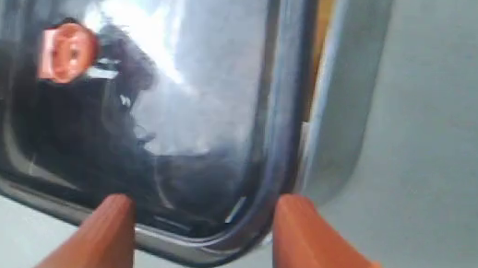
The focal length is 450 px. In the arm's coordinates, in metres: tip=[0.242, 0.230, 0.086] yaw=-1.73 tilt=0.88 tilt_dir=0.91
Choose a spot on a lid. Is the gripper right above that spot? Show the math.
Lid: pixel (149, 49)
Spot straight below the gripper: (389, 189)
Gap right in the picture: about -0.059 m
Gap up in the picture: about 0.056 m
Picture right, in the arm's axes = (cos(yaw), sin(yaw)) = (cos(-1.73), sin(-1.73)) = (-0.159, -0.987)
Picture up, in the arm's axes = (-sin(yaw), cos(yaw)) = (0.987, -0.159)
Move = gap right * picture right + gap up * picture up = -0.059 * (-0.159, -0.987) + 0.056 * (0.987, -0.159) = (0.065, 0.049) m
Target = tip + move = (0.242, 0.230) + (0.065, 0.049) = (0.307, 0.279) m
Length of the move = sqrt(0.065^2 + 0.049^2) = 0.081 m
Lined up (within 0.02 m)? 0.081 >= 0.02, so no
